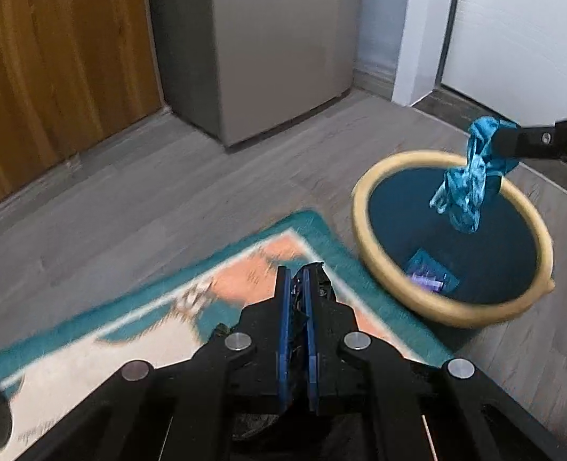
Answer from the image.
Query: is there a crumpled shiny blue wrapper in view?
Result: yes, above the container on the right
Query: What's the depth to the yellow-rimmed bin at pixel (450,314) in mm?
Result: about 260 mm
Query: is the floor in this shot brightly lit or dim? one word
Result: dim
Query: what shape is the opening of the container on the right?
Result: round, roughly oval from this angle
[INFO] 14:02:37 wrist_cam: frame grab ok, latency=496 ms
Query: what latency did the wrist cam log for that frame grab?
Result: The logged latency was 496 ms.
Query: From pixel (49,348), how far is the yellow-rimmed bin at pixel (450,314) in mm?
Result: about 389 mm
